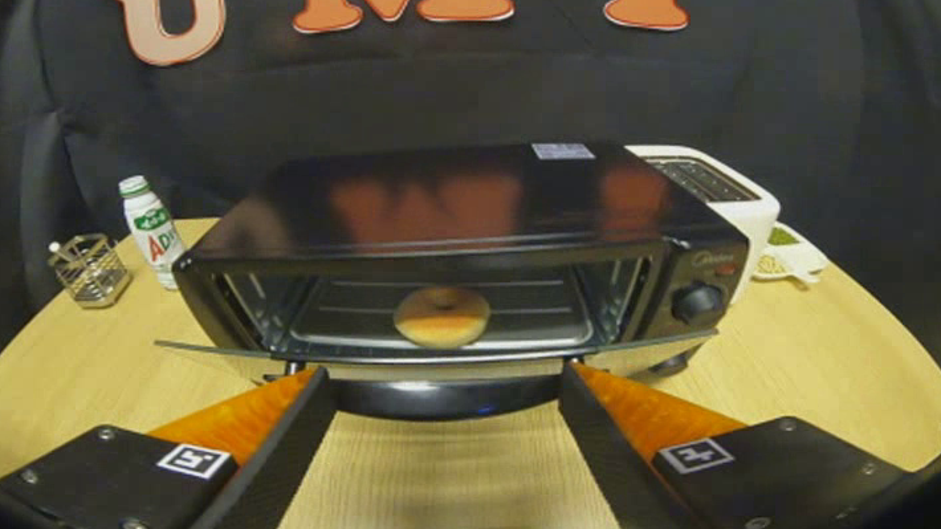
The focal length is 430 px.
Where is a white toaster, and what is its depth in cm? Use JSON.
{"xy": [730, 191], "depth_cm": 38.5}
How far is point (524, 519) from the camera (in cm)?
23.9
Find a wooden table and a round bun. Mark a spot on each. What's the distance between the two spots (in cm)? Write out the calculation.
Wooden table: pixel (436, 500), depth ≈ 26.0 cm
Round bun: pixel (442, 316), depth ≈ 32.7 cm
Difference across the image ≈ 15.4 cm
Depth difference = 32.7 - 26.0 = 6.7 cm
Straight-line distance = sqrt(difference across the image^2 + depth difference^2) = sqrt(15.4^2 + 6.7^2) = 16.8 cm
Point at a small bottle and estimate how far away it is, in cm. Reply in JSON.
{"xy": [151, 230], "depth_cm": 46.2}
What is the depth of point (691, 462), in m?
0.070
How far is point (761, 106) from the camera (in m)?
0.676
